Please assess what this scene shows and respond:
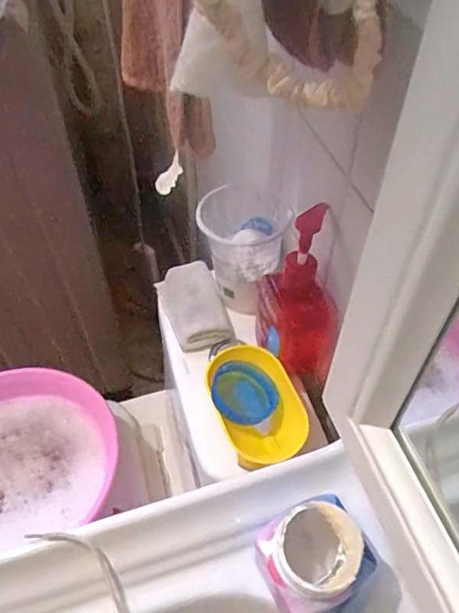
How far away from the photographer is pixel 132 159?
1.168m

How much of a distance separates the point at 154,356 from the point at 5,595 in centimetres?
103.4

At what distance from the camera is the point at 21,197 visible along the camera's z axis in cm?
99.7

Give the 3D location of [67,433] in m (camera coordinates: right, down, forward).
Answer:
(-0.262, 0.207, 0.862)

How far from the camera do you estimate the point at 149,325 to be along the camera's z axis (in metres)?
1.471

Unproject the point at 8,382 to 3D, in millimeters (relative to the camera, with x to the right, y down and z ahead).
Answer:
(-366, 127, 893)

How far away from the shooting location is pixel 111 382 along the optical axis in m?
1.486

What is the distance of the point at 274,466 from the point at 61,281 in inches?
33.37

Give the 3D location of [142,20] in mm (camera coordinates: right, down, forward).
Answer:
(-60, -198, 371)

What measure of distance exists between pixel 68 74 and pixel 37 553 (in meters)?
0.912

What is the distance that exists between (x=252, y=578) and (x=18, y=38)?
80.4 centimetres

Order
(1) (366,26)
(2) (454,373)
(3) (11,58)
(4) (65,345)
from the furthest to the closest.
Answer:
(4) (65,345) > (2) (454,373) > (3) (11,58) > (1) (366,26)

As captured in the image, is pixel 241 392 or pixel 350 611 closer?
pixel 350 611

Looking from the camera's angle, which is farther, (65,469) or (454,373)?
(454,373)

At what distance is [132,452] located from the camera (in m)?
0.950

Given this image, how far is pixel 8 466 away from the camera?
2.766 ft

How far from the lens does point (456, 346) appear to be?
35.71 inches

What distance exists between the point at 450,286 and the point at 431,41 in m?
0.073

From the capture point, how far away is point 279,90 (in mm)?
200

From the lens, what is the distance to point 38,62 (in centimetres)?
90.0

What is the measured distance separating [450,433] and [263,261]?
306 mm

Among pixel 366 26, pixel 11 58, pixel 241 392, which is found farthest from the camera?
pixel 11 58

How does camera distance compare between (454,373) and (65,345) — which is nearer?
(454,373)
